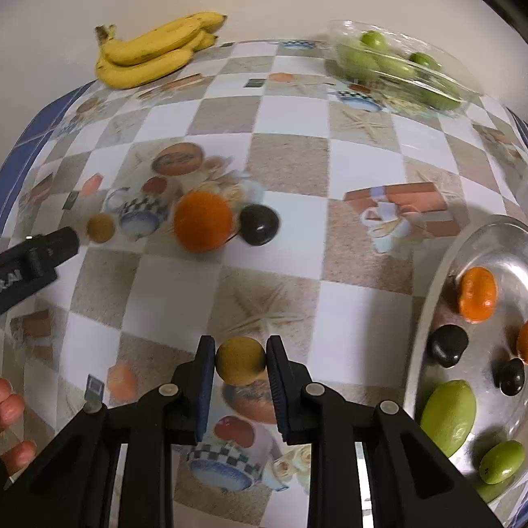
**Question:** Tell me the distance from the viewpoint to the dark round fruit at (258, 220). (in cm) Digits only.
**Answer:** 15

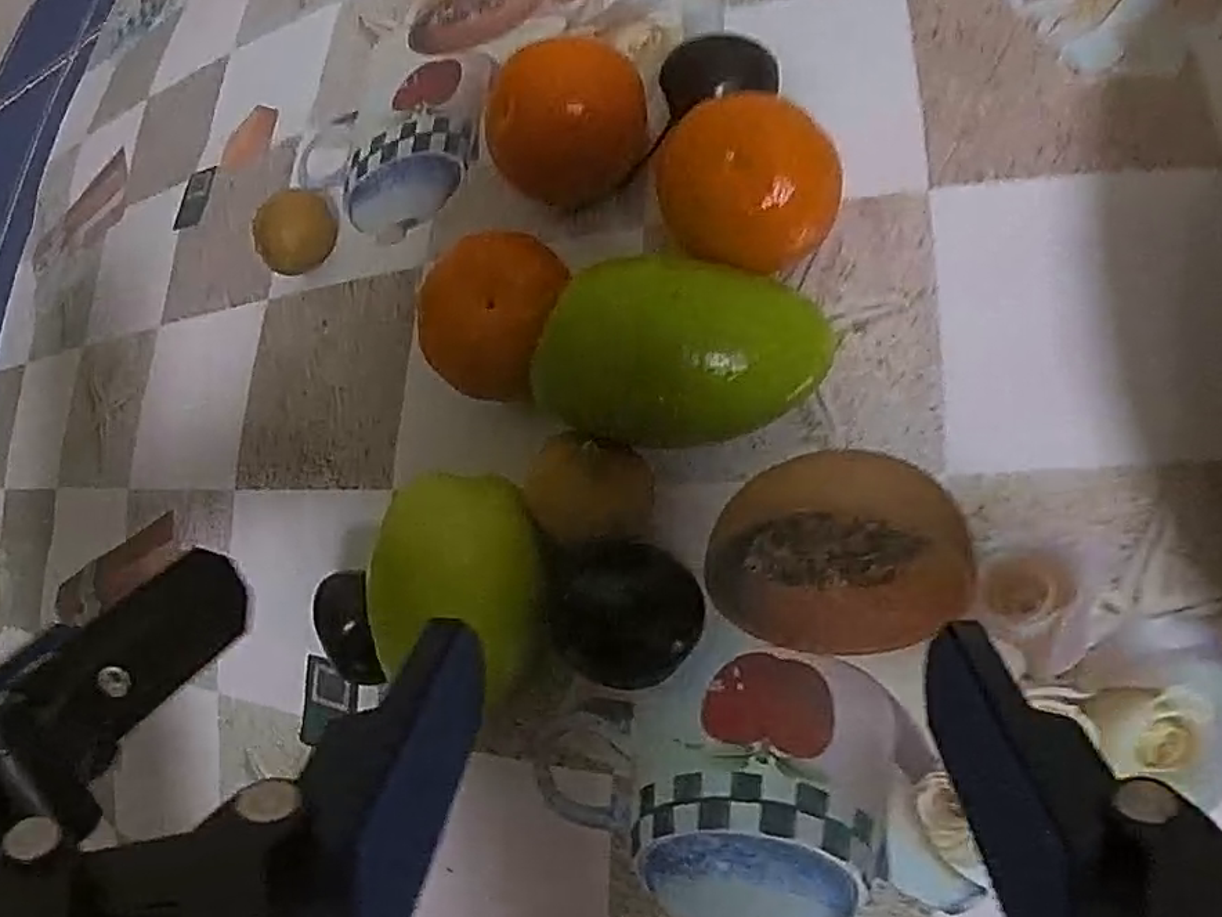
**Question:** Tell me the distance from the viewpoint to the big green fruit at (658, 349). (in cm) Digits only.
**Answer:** 15

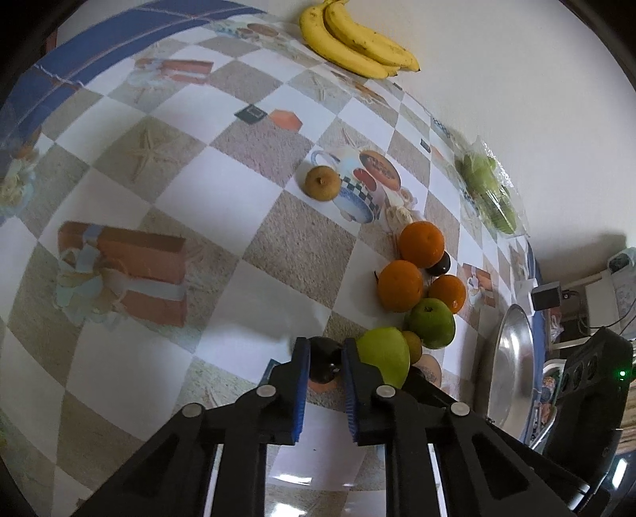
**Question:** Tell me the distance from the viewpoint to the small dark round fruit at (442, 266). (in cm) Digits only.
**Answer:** 21

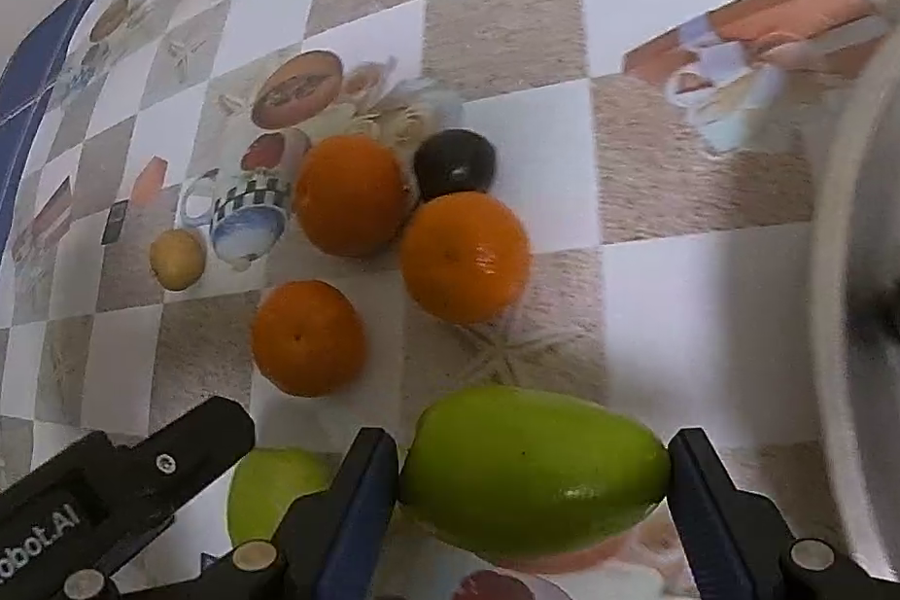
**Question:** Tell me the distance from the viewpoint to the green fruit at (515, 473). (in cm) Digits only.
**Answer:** 11

